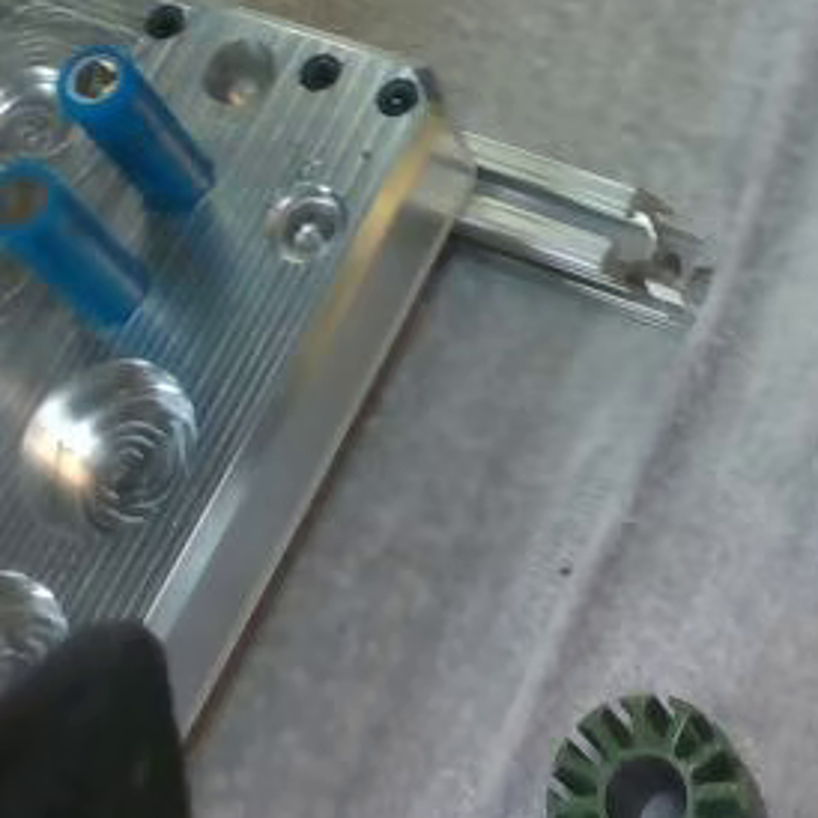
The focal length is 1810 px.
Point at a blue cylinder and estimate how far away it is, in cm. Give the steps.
Location: (31, 213)
Edges: (34, 273), (95, 212)
Size in pixels = √((95 - 34)² + (273 - 212)²) = 86 px
True size ≈ 1.8 cm
Distance from the camera = focal length · true size / size in pixels = 1810 · 1.8 / 86 = 37.9 cm
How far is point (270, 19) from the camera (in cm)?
45.0
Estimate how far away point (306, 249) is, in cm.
41.5
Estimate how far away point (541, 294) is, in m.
0.46
